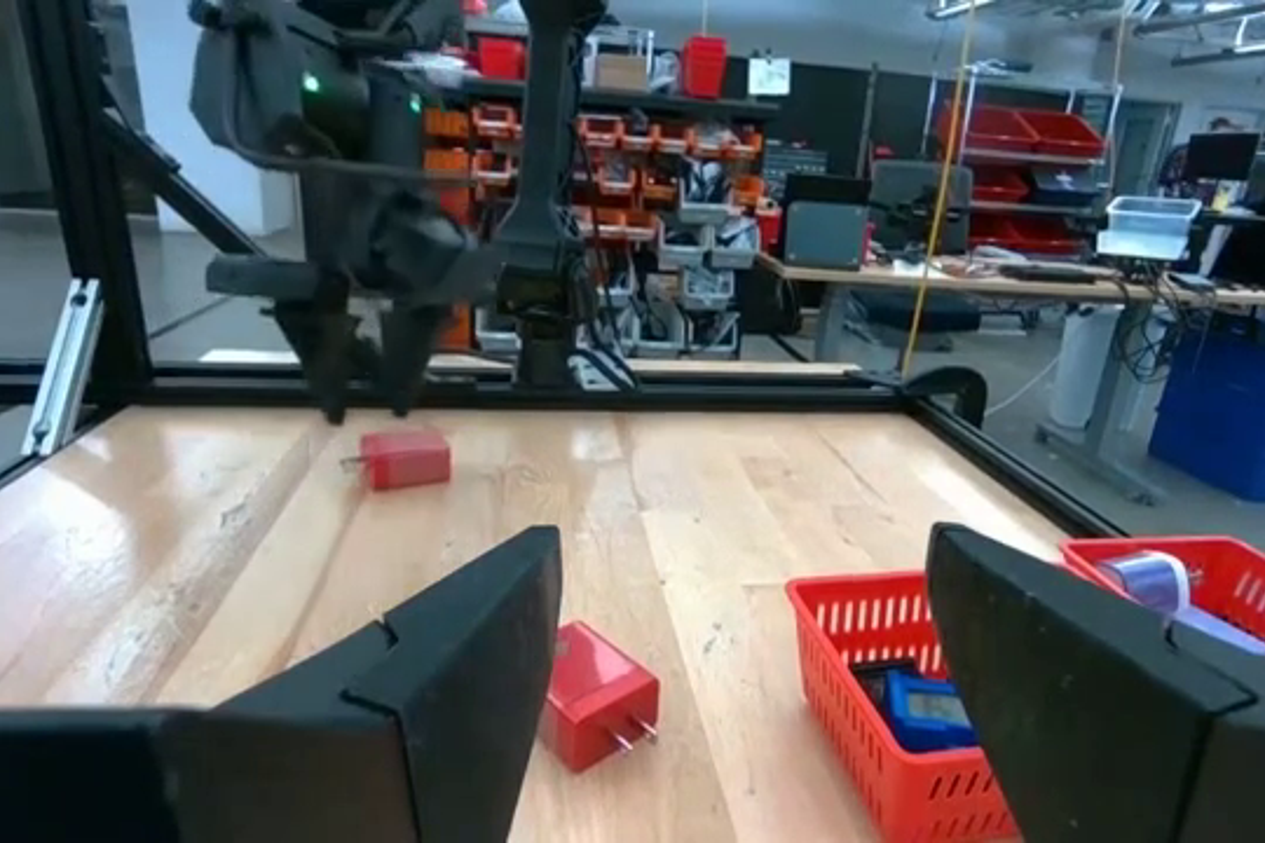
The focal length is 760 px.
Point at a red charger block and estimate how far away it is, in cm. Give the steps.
Pixel: (401, 455)
Edge pixels: (362, 463), (448, 453)
Span in pixels = √((448 − 362)² + (463 − 453)²) = 87 px
Actual span ≈ 5.9 cm
Depth = focal length × actual span / span in pixels = 760 × 5.9 / 87 = 51.5 cm
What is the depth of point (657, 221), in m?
2.282
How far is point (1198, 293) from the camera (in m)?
2.461
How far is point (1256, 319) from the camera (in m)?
2.697
